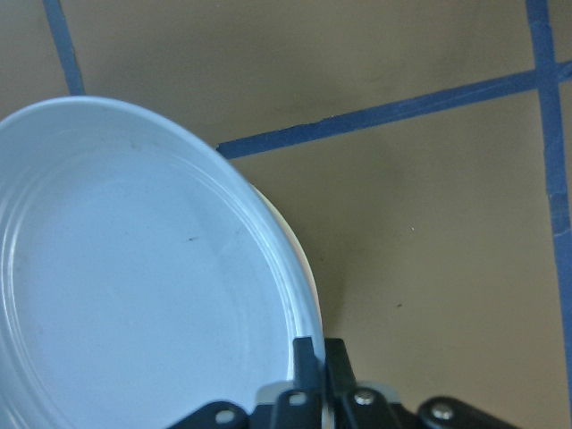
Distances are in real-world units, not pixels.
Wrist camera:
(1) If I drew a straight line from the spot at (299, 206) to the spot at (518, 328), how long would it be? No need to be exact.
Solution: 14cm
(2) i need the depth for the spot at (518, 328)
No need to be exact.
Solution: 24cm
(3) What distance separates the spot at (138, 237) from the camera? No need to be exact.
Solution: 17cm
